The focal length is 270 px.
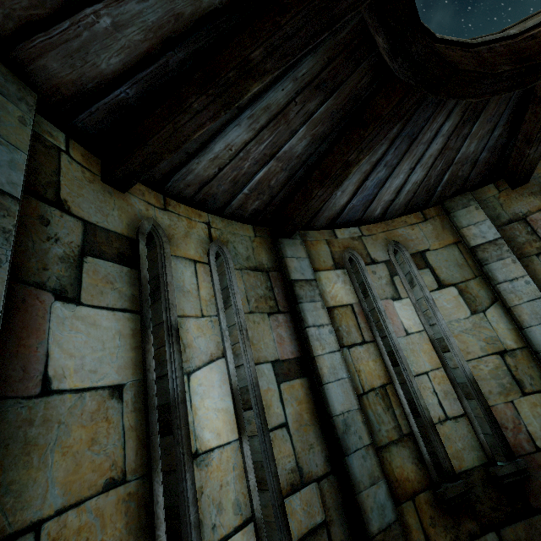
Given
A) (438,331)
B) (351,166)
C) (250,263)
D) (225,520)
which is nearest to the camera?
(225,520)

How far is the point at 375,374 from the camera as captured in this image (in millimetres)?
3930

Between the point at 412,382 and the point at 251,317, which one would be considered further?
the point at 412,382

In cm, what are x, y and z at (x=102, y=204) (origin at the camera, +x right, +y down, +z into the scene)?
(-152, -59, 245)

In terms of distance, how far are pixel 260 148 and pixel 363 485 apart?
391cm

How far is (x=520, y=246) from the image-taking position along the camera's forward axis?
4.52 m

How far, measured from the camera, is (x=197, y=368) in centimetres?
258

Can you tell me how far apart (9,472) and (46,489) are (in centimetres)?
21

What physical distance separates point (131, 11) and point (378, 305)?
4.41 m

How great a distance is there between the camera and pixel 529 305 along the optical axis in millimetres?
4180

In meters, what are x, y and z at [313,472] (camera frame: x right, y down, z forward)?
(0.46, 2.18, 2.92)

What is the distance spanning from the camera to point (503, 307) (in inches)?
171

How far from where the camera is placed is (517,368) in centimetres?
404

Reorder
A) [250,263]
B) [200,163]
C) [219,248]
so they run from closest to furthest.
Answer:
[200,163], [219,248], [250,263]

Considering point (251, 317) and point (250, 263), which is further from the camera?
point (250, 263)

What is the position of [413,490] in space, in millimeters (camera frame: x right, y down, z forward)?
(1771, 2722, 3344)

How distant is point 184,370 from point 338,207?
11.0ft

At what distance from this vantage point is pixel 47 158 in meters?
2.10

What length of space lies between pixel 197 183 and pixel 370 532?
424 cm

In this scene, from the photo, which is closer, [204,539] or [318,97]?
[204,539]

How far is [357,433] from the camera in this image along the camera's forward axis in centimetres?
329

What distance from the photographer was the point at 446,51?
2.51 metres

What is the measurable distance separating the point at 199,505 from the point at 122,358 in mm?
1256
